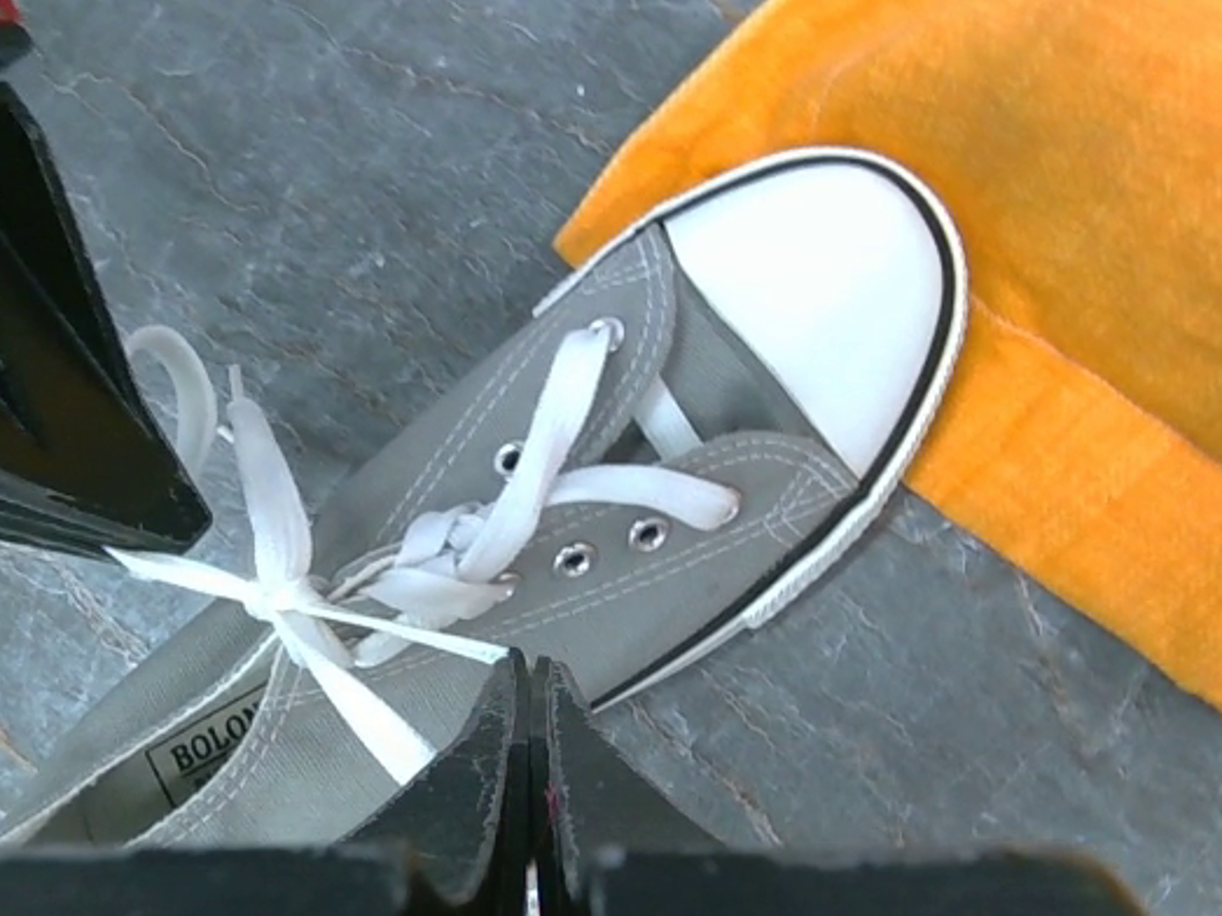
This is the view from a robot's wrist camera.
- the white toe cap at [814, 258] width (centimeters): 5.6
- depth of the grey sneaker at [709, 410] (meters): 0.193
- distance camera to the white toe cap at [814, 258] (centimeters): 19.0
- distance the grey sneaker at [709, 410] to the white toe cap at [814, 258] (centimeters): 3.8
